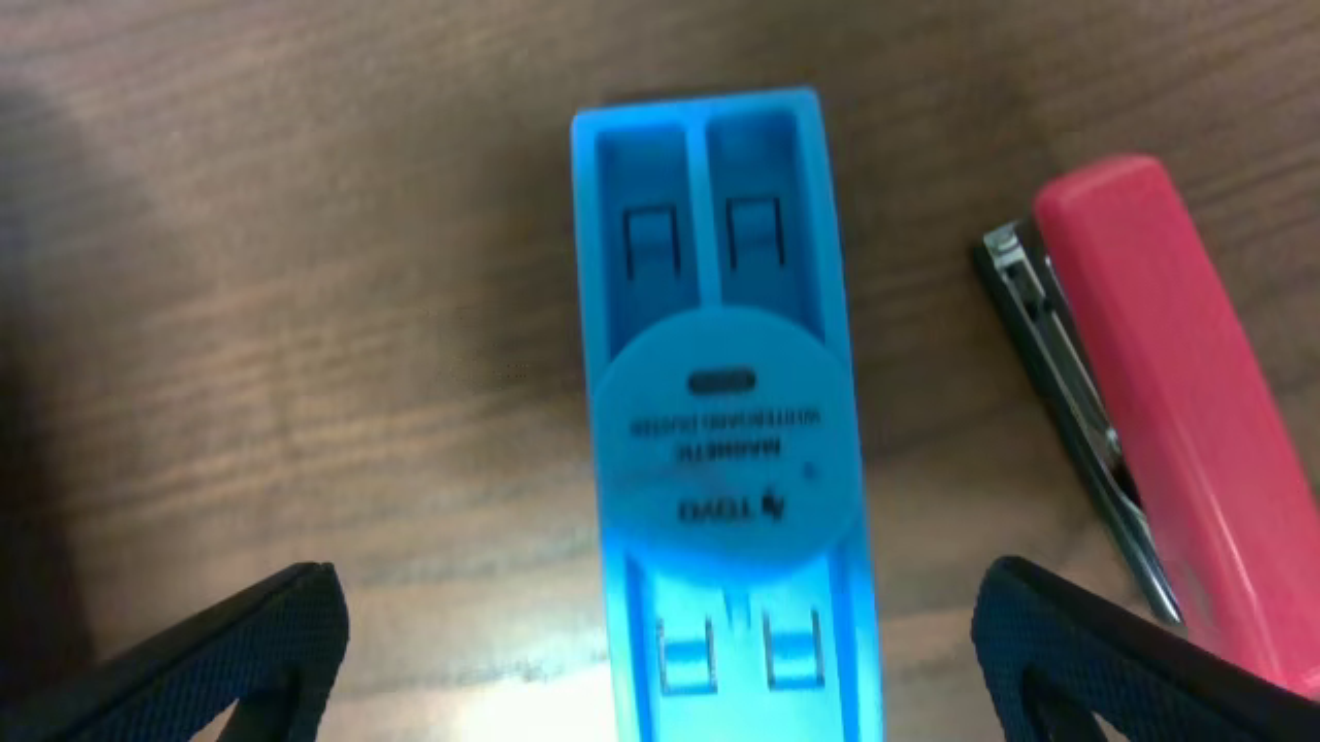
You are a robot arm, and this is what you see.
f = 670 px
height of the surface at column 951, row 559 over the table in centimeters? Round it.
0 cm
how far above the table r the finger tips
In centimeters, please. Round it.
6 cm
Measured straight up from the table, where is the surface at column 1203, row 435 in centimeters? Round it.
4 cm
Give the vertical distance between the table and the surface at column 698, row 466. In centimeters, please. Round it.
3 cm
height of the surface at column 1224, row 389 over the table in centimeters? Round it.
4 cm
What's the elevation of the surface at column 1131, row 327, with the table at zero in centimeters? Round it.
4 cm
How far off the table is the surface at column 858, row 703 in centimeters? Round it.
2 cm
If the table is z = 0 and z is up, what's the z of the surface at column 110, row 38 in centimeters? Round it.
0 cm
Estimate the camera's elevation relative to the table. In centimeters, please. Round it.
15 cm
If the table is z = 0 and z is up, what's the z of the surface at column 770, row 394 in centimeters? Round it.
3 cm
